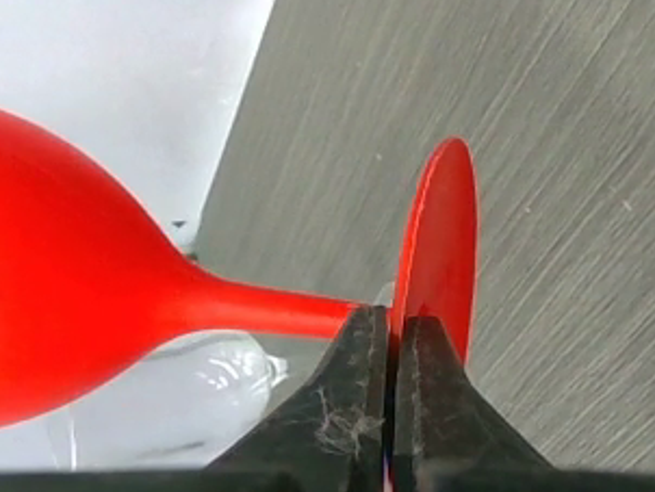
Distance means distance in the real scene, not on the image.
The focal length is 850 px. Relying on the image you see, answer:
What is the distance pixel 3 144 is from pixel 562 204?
0.228 m

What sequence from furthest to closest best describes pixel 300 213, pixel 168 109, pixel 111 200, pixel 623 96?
pixel 168 109
pixel 300 213
pixel 623 96
pixel 111 200

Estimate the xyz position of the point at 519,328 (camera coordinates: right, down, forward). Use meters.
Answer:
(0.085, 0.036, 0.371)

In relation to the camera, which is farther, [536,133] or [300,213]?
[300,213]

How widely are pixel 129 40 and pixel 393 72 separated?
21.5 cm

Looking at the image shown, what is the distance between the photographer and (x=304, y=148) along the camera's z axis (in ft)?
1.760

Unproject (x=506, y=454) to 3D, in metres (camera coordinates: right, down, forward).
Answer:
(0.018, 0.021, 0.085)

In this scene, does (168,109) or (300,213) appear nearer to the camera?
(300,213)

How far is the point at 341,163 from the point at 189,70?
0.563 feet

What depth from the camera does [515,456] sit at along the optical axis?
0.279 feet

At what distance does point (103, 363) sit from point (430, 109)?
10.74 inches

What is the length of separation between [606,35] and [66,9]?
1.167 ft

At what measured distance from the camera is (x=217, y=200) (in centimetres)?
67.7

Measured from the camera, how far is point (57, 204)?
174 mm

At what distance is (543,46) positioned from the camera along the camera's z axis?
340 millimetres

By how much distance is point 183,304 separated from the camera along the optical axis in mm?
173

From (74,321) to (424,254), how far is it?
0.071 m

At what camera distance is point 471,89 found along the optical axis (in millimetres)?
385

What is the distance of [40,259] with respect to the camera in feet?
0.552

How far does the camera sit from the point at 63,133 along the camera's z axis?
2.026 feet

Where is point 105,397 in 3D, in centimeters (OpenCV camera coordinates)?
(-8.8, 6.0, 34.7)

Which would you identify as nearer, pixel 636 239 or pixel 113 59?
pixel 636 239

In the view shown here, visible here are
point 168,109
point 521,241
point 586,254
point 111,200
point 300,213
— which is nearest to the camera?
point 111,200
